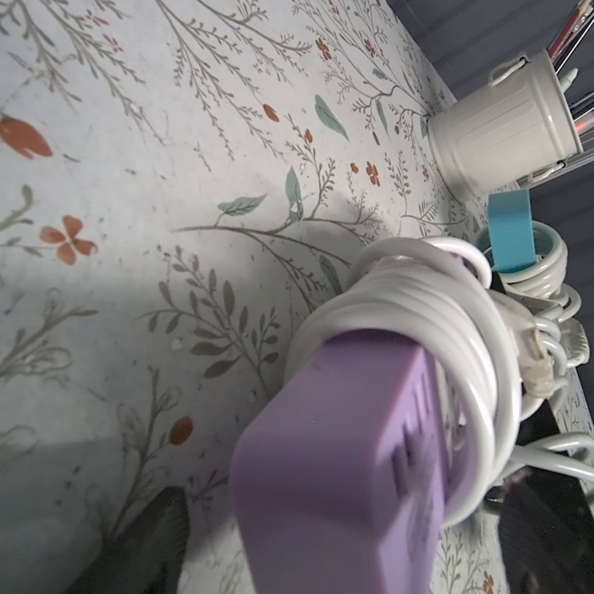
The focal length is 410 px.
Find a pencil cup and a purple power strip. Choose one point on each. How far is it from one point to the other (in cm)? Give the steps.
Pencil cup: at (503, 136), depth ≈ 36.2 cm
Purple power strip: at (340, 460), depth ≈ 7.5 cm
Offset across the image ≈ 20.3 cm
Depth offset = 36.2 − 7.5 = 28.7 cm
Distance = √(offset across the image² + depth offset²) = √(20.3² + 28.7²) = 35.2 cm
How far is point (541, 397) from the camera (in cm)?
18.3
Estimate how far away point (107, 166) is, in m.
0.119
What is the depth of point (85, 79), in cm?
12.1
